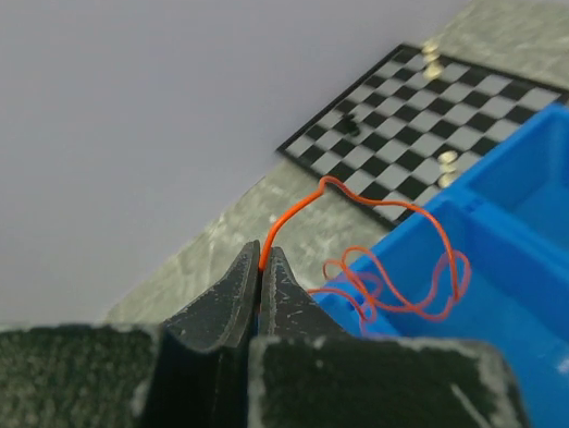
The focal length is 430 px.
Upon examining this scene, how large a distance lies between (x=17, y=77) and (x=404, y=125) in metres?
0.516

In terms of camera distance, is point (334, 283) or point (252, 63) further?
point (252, 63)

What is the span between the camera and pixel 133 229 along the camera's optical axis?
0.654 m

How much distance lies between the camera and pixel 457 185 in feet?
1.434

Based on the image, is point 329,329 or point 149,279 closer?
point 329,329

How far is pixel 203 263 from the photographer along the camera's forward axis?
66.9 cm

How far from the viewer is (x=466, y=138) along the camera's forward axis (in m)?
0.585

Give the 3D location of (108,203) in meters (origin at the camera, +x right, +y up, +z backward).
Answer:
(-0.254, 0.016, -0.611)

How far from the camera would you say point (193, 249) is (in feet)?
2.285

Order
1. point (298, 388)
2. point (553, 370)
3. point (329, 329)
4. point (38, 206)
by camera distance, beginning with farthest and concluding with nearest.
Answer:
point (38, 206), point (553, 370), point (329, 329), point (298, 388)

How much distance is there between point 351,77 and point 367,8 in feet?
0.377

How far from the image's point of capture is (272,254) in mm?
132

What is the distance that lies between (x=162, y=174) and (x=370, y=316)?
0.388m

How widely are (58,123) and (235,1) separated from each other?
0.920 ft

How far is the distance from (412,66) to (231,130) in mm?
332

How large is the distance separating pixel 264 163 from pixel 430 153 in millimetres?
276

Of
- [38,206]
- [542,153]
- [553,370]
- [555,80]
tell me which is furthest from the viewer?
[555,80]

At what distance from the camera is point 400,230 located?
43.5cm

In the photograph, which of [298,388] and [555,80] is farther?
[555,80]

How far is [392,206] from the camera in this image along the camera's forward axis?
0.569 meters

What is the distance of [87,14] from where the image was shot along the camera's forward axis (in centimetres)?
48.0

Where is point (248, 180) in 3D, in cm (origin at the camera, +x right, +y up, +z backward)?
(-6.2, 5.8, -73.2)

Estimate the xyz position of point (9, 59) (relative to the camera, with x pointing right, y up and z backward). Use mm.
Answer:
(-304, 171, -461)
